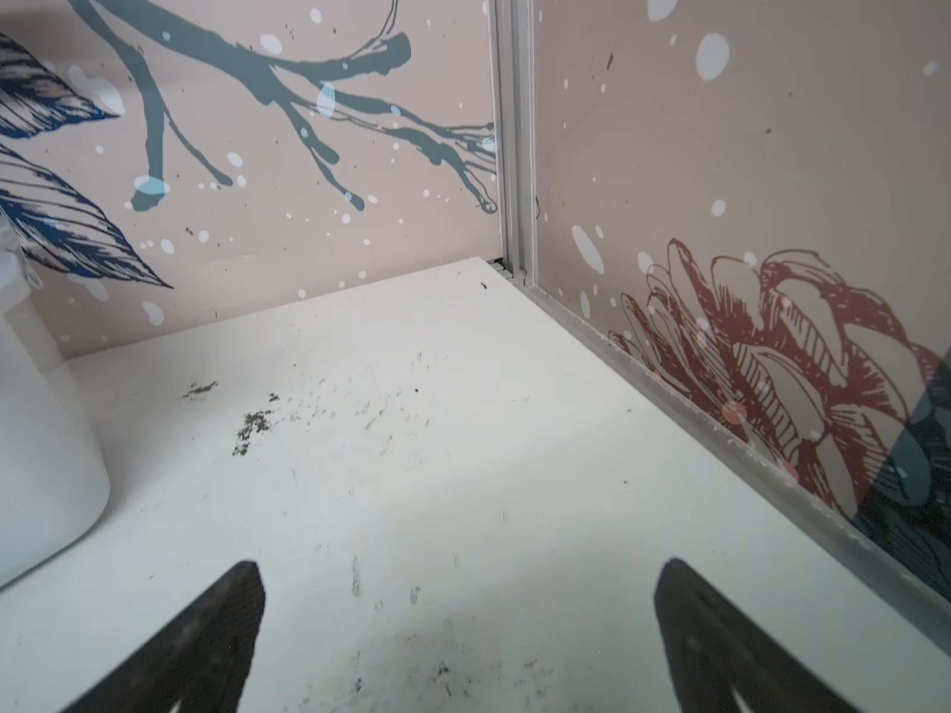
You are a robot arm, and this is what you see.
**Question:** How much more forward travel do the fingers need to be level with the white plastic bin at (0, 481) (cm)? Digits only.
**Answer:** 9.0

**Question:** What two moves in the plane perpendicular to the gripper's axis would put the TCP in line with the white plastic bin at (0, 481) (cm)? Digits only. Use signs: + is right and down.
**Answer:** -22.6, 5.6

